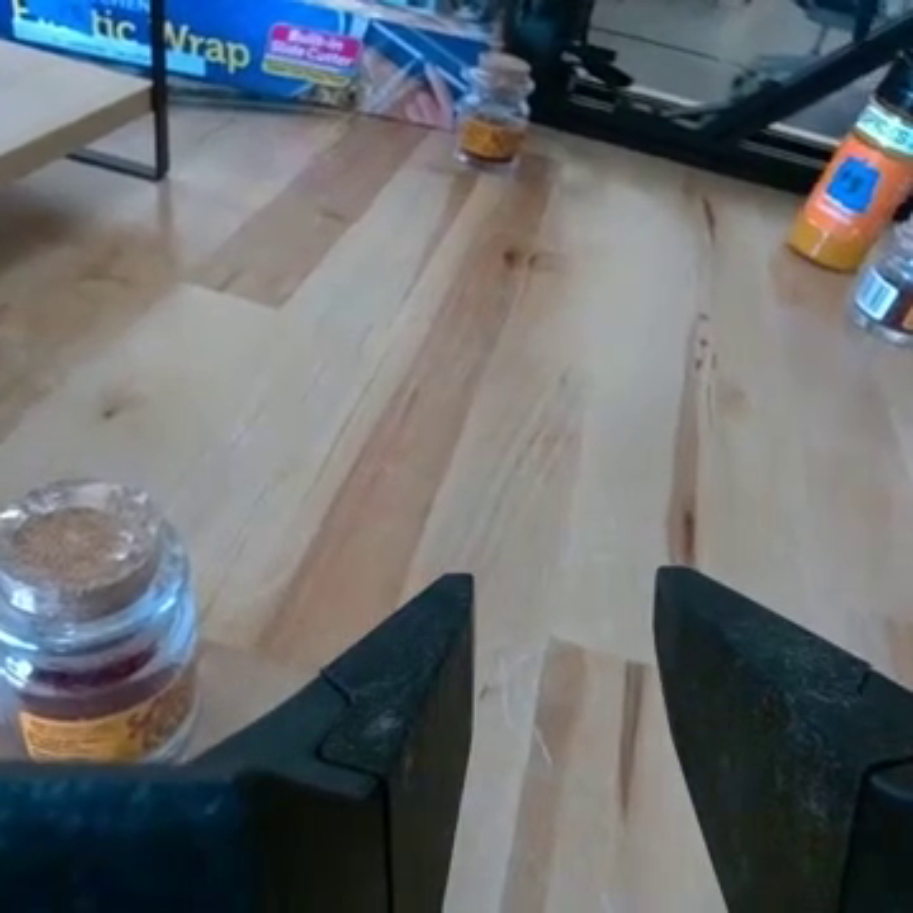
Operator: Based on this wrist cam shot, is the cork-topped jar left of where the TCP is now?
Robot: Yes.
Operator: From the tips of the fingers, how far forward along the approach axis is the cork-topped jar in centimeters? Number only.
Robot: 3.1
